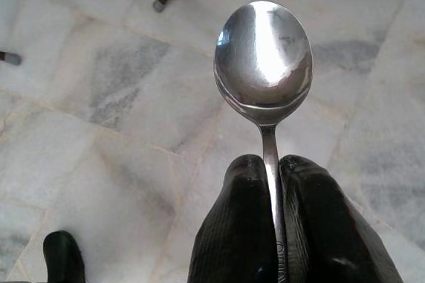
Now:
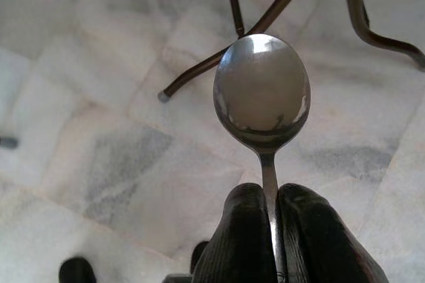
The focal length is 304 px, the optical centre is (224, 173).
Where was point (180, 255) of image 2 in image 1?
[183, 149]
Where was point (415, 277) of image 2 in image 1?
[404, 155]
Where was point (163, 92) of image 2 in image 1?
[158, 0]
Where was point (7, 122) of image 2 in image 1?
[8, 42]
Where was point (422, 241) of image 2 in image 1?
[410, 122]
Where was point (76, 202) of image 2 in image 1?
[81, 109]
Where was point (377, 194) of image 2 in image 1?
[366, 83]
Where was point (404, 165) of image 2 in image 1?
[392, 55]
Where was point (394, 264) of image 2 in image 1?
[384, 145]
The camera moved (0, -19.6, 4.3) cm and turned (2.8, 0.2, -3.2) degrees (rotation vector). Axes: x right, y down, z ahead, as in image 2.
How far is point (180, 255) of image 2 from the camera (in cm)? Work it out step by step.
In image 1: (183, 149)
Lens distortion: small
With the camera's turn undone = (183, 149) rotated by (-2.8, -0.2, 3.2) degrees = (183, 162)
Shift in y = 162 - 255 = -93 px
Pixels from centre = 162 - 173 = -11 px
Depth = (focal length × move down - pixels from centre × move ahead) / shift = (304 × (-19.6) - (-11) × 4.3) / (-93) = (-5958.4 - (-47.3)) / (-93) = -5911.1 / (-93) = 63.6 cm
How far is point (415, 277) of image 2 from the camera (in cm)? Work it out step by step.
In image 1: (404, 155)
Lens distortion: small
With the camera's turn undone = (404, 155) rotated by (-2.8, -0.2, 3.2) degrees = (403, 180)
Shift in y = 180 - 277 = -97 px
Pixels from centre = 180 - 173 = 7 px
Depth = (focal length × move down - pixels from centre × move ahead) / shift = (304 × (-19.6) - 7 × 4.3) / (-97) = (-5958.4 - 30.1) / (-97) = -5988.5 / (-97) = 61.7 cm
